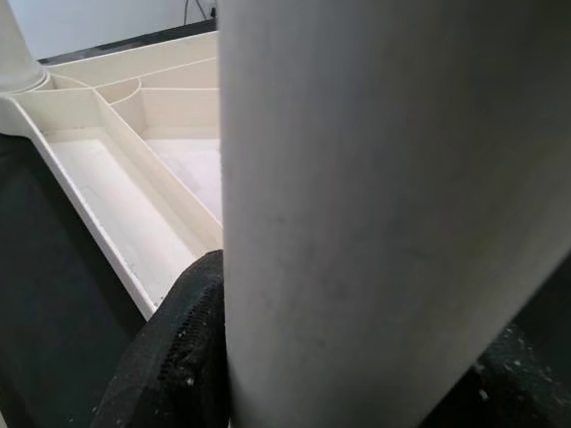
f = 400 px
Along the camera's viewing axis, the spot at pixel x=21, y=211 is 26 cm out.
The spot at pixel x=35, y=373 sits 19 cm from the camera.
The estimated depth of the spot at pixel x=217, y=361 from the camera is 6 cm.
Between the spot at pixel x=129, y=235 and the spot at pixel x=171, y=321, the one that comes first in depth is the spot at pixel x=171, y=321.
For the spot at pixel x=506, y=366 versus the spot at pixel x=17, y=113, closer to the camera is the spot at pixel x=506, y=366.
